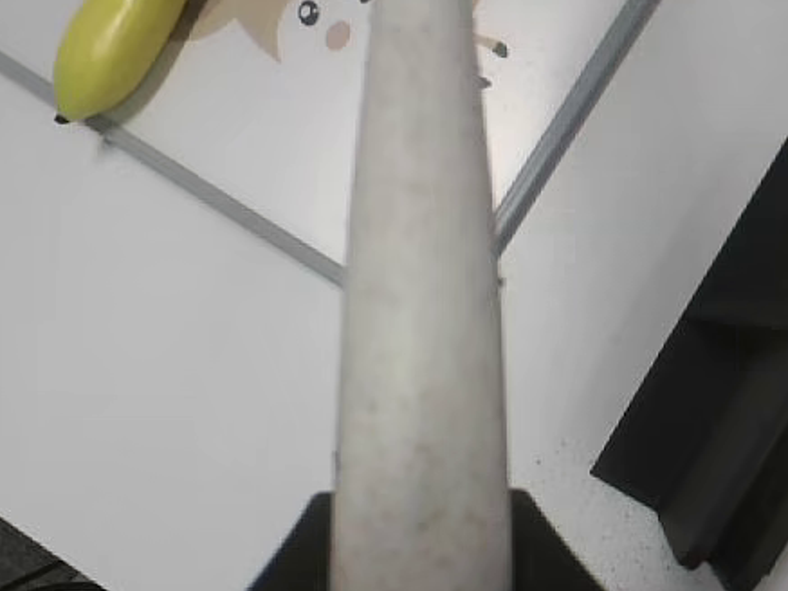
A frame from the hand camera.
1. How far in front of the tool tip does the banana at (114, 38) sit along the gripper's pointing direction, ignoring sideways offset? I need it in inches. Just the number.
12.0
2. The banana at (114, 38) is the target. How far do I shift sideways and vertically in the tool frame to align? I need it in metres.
left: 0.125, then up: 0.046
